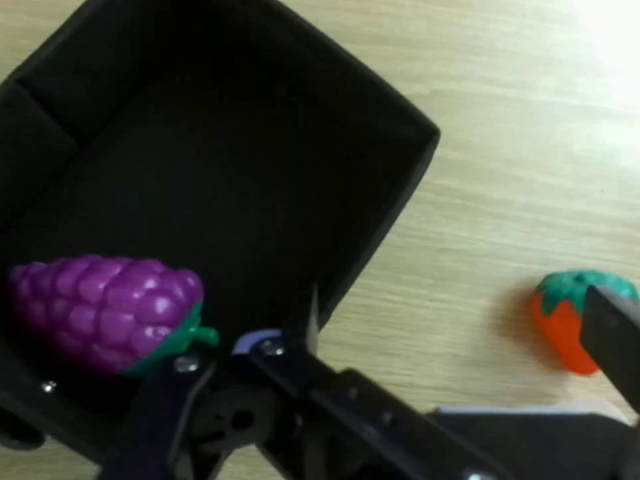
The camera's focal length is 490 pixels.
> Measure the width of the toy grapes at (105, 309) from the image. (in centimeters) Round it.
approximately 4 cm
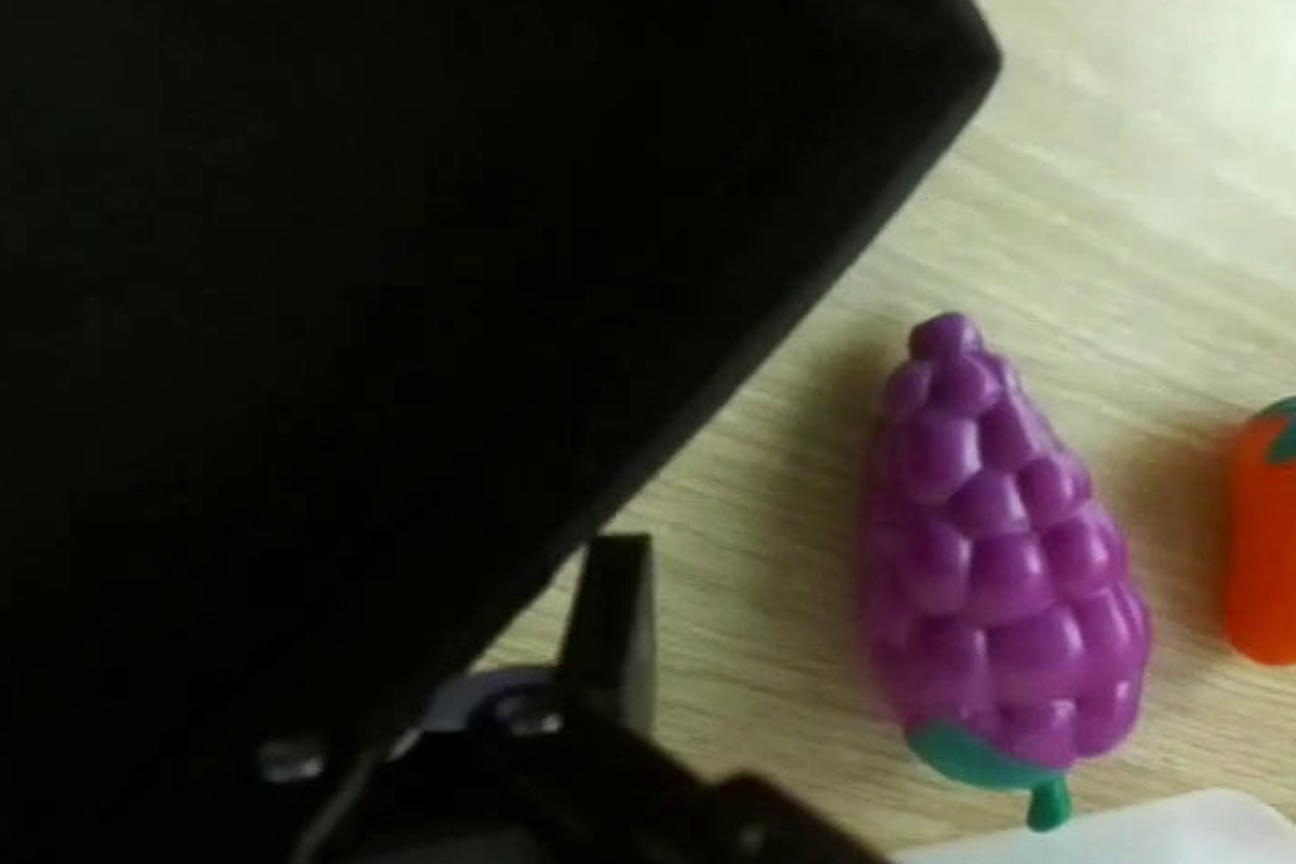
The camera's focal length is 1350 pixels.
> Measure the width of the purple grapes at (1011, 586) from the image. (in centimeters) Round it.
approximately 4 cm
